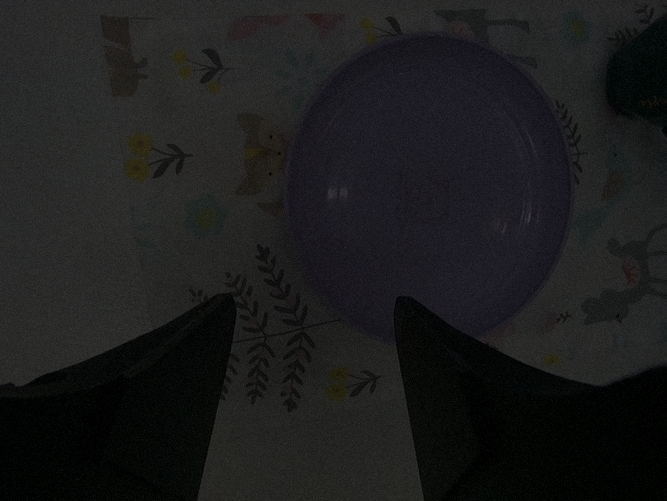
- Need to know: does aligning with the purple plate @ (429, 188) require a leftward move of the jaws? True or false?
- false
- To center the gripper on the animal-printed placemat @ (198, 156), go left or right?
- left
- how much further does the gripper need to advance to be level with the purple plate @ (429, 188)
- 130 millimetres
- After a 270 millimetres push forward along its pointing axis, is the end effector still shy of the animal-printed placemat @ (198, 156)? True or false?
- false
